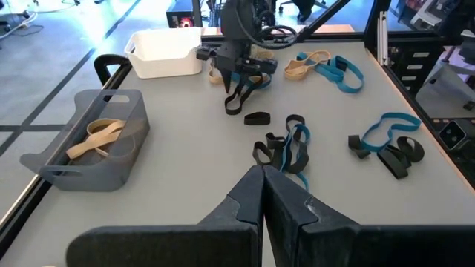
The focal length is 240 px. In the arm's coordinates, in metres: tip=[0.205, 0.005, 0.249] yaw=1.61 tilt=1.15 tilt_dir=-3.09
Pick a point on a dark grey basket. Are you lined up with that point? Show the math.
Dark grey basket: pixel (96, 173)
Where the gripper would land if lowered vertically: below the picture
Error right in the picture ≈ -0.234 m
Error up in the picture ≈ 0.157 m
Picture right, in the arm's axes = (cos(yaw), sin(yaw)) = (cos(1.61), sin(1.61)) = (-0.039, 0.999)
Picture up, in the arm's axes = (-sin(yaw), cos(yaw)) = (-0.999, -0.039)
Move = error right × picture right + error up × picture up = -0.234 × (-0.039, 0.999) + 0.157 × (-0.999, -0.039) = (-0.148, -0.240) m
Goal = tip + move = (0.205, 0.005) + (-0.148, -0.240) = (0.057, -0.235) m
Distance to move = √((-0.148)² + (-0.240)²) = 0.282 m
Lined up (within 0.02 m)? 0.282 ≥ 0.02, so no
